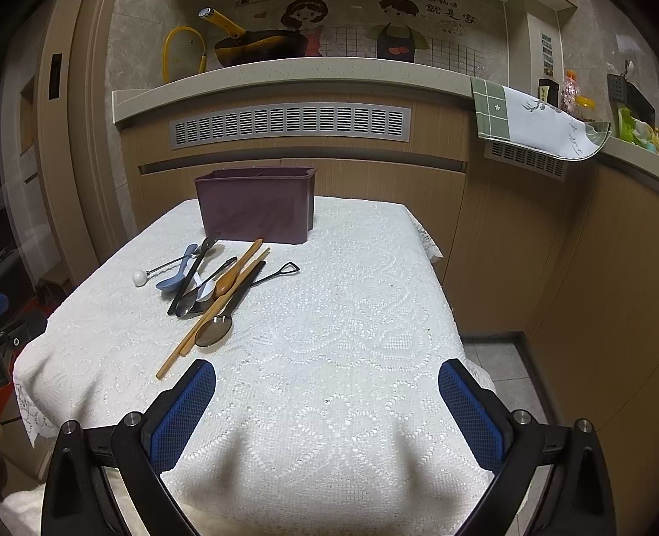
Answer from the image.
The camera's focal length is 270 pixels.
The spot at (126,412) is how far from the brown shovel-handled spoon @ (214,328)? Use mm. Leave out the unit.
120
Verify: the brown shovel-handled spoon @ (214,328) has smaller depth from the camera than the white-ball stirrer @ (139,277).
Yes
how far away is the spot at (253,287) from the camera in this shot
Use mm. Leave out the unit.
306
depth from camera for the wooden spoon @ (229,280)
Use mm. Leave out the unit.
302
Depth reading at the spot at (126,412)? Use mm. Leave out the unit.
148
What's the length of the vector from the dark purple utensil box @ (256,204) to the blue spoon @ (175,277)? Use mm. Leave out the unit.
157
